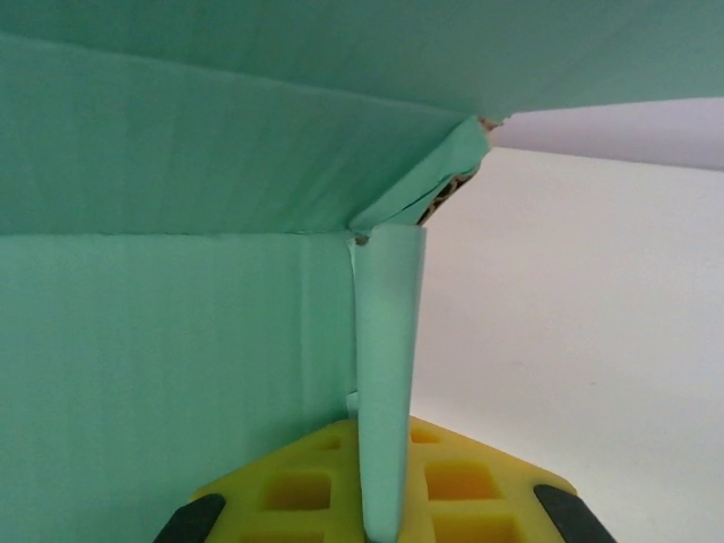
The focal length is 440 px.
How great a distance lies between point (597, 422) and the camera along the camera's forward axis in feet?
0.913

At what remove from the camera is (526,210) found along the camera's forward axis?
39.3 cm

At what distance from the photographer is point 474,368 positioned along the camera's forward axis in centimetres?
31.4

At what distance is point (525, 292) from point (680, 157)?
19.8 centimetres

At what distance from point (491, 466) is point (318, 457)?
1.11 inches

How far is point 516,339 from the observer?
322 mm

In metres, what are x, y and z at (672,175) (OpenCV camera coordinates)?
(0.274, -0.084, 0.388)

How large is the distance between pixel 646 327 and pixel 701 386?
48 mm

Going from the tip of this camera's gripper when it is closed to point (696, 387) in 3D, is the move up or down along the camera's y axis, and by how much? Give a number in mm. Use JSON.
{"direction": "down", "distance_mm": 40}

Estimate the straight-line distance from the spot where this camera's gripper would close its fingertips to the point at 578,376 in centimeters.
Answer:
25.3

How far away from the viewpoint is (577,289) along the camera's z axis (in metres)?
0.338

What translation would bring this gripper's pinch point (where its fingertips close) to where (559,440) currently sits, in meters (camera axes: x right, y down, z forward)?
(0.122, 0.071, 0.182)

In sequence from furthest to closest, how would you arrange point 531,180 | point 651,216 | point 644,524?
point 531,180, point 651,216, point 644,524

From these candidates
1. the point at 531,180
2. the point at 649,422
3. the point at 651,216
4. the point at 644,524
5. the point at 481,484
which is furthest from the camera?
the point at 531,180

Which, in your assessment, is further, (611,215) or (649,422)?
(611,215)

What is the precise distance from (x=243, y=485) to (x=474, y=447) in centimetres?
3.8

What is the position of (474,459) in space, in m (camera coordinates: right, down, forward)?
(0.018, 0.031, 0.071)

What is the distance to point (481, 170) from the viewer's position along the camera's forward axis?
43.2 cm

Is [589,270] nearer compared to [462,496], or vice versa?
[462,496]

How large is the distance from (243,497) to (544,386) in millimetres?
276

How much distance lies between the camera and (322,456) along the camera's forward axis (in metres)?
0.075

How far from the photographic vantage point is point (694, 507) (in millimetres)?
244

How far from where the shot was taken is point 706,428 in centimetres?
26.6

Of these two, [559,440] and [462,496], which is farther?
[559,440]

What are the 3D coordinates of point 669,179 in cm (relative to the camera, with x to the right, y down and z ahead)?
(27.0, -8.1, 38.7)

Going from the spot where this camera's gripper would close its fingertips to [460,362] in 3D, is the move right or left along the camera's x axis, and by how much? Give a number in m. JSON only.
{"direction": "right", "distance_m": 0.069}

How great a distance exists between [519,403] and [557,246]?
0.465 ft
